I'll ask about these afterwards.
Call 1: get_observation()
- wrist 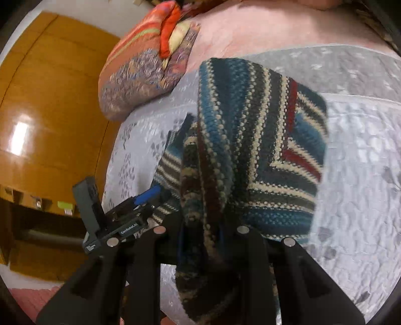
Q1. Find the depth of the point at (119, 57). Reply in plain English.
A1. About 43.0 cm from the camera.

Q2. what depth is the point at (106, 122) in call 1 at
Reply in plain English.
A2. The depth is 160.8 cm.

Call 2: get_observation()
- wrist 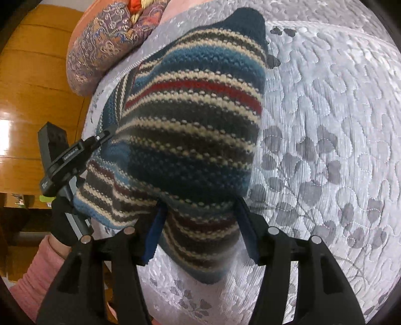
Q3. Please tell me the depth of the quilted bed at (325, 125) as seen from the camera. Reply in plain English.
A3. Roughly 10.6 cm.

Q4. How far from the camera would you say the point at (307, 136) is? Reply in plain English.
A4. Depth: 11.8 cm.

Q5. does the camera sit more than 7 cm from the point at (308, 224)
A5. yep

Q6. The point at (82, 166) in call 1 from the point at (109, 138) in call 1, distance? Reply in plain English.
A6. It comes to 48.2 cm.

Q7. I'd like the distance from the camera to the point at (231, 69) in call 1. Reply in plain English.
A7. I'd estimate 15.2 cm.

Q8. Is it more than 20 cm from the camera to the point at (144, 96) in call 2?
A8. nope

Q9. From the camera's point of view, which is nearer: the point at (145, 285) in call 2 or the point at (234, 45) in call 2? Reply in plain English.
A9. The closer one is the point at (234, 45) in call 2.

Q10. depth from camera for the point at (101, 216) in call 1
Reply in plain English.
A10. Maybe 19.0 cm.

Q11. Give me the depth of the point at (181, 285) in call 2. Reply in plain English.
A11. I'd say 19.1 cm.

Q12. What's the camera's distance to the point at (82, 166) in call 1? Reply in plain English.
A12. Maybe 142.3 cm.

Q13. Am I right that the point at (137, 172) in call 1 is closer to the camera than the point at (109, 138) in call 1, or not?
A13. yep

